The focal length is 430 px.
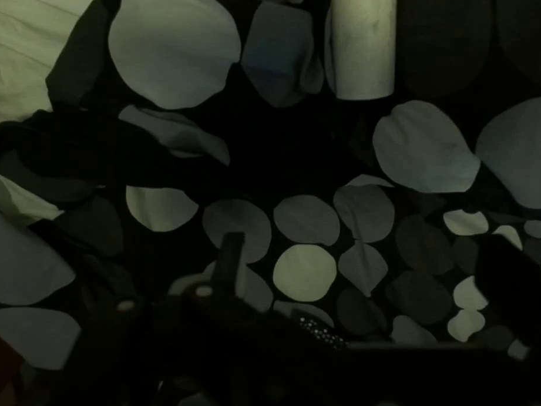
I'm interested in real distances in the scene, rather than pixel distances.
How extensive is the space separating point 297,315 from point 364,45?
356 mm

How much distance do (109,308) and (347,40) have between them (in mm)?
346

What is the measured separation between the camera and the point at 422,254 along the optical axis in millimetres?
558

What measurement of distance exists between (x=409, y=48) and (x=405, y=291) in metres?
0.324

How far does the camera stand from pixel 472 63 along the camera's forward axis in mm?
366

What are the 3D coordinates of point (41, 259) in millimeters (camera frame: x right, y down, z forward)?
(-250, 62, 477)

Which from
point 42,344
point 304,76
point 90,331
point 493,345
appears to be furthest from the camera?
point 493,345

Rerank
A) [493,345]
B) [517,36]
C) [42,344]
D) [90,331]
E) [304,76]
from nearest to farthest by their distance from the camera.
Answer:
[90,331] → [517,36] → [304,76] → [42,344] → [493,345]

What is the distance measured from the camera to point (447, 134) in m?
0.399

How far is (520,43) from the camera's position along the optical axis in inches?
13.58

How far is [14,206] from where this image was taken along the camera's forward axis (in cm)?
48.6

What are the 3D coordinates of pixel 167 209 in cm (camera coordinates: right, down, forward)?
(-12.9, 0.8, 54.1)

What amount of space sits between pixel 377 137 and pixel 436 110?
6.8cm

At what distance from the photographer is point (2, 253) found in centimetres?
46.1

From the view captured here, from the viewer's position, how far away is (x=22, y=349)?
0.502 meters

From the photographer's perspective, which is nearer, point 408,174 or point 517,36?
point 517,36

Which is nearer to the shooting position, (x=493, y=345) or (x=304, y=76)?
(x=304, y=76)

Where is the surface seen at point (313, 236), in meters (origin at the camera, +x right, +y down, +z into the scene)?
(0.056, 0.043, 0.555)

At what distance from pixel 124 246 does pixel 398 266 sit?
0.355 meters

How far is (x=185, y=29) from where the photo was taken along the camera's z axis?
14.08 inches

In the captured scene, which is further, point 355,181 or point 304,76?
point 355,181

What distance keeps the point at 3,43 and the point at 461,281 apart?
636 mm

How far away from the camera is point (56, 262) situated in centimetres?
48.4
